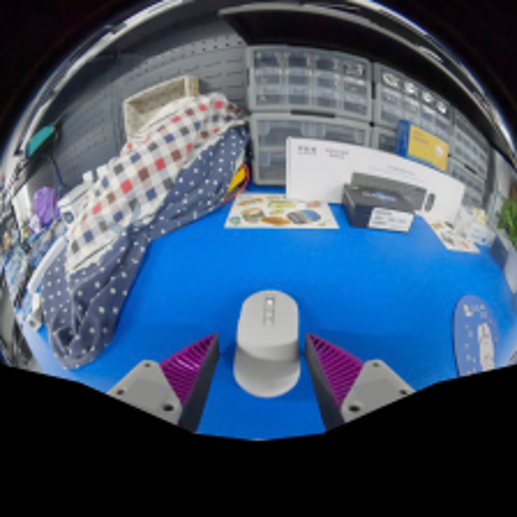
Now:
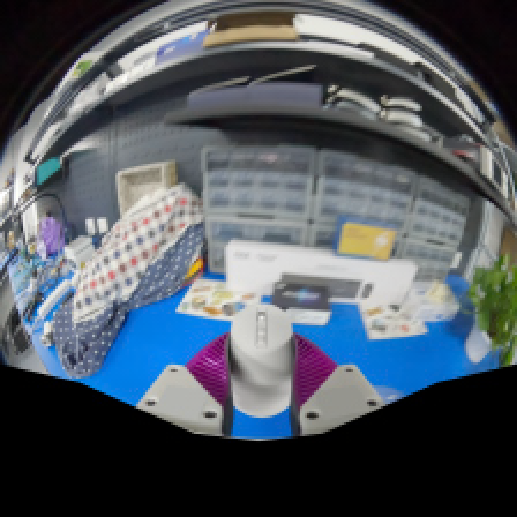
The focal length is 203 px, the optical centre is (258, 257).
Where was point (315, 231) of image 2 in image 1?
[377, 134]
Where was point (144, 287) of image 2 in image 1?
[174, 201]
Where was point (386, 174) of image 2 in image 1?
[430, 96]
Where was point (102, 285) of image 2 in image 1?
[111, 205]
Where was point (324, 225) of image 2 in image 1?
[385, 129]
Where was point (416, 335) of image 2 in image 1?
[473, 253]
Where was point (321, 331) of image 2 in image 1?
[407, 238]
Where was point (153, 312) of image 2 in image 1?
[189, 235]
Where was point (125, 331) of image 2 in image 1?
[148, 268]
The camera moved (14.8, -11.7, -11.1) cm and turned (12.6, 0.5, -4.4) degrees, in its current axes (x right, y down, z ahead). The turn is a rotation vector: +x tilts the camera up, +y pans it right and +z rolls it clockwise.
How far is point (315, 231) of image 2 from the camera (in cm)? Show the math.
In image 1: (377, 134)
Lens distortion: too large to triangulate
Depth by eye ≈ 50.8 cm
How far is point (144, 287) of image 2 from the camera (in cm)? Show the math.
In image 1: (174, 201)
Lens distortion: too large to triangulate
Depth by eye ≈ 47.0 cm
